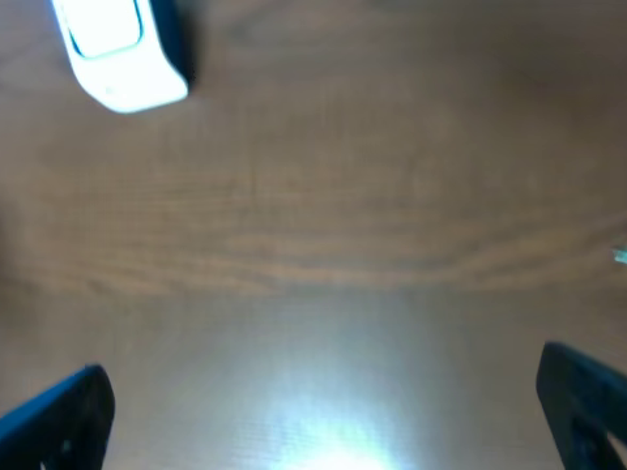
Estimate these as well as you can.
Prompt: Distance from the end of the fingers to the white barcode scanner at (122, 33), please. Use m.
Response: 0.362 m

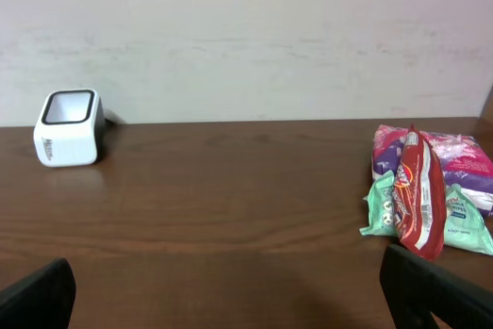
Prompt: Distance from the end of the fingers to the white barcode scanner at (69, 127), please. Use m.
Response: 0.422 m

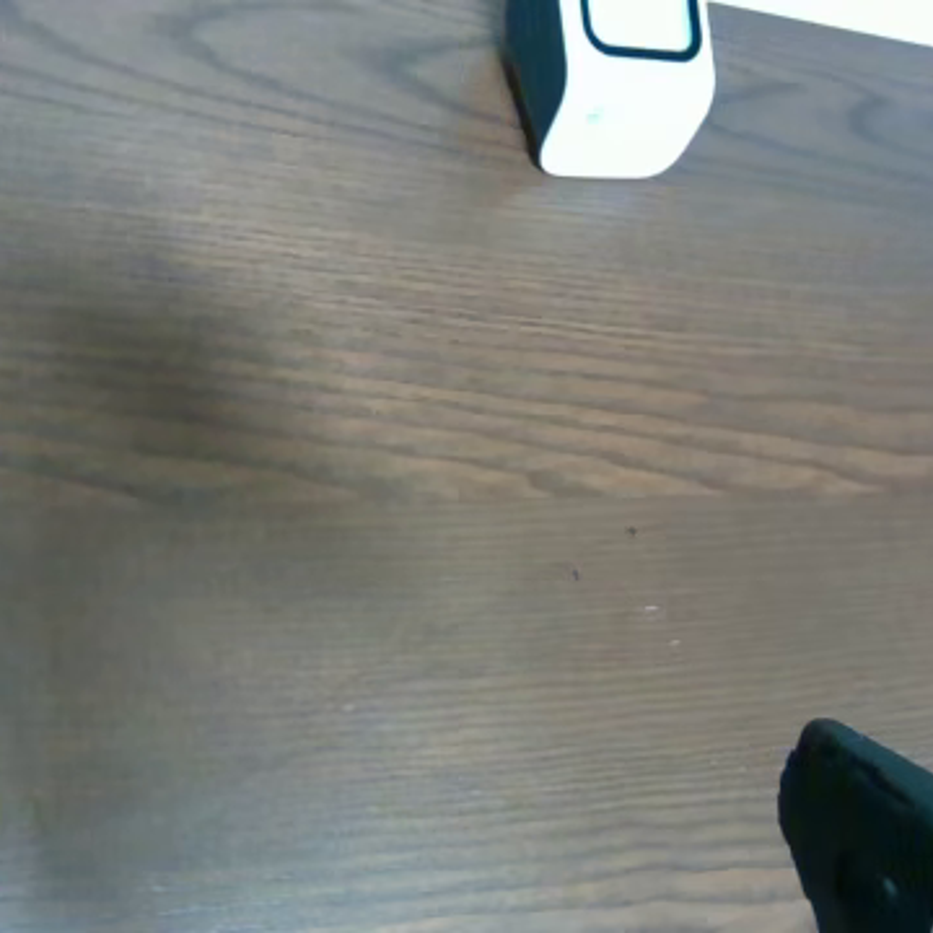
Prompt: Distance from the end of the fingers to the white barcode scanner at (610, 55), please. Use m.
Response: 0.403 m

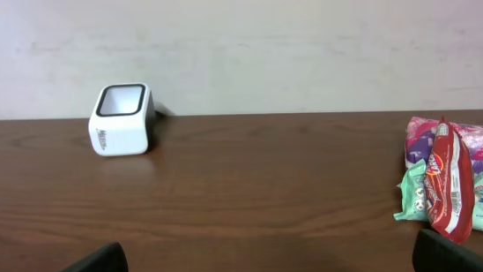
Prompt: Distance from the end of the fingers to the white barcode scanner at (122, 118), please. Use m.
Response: 0.423 m

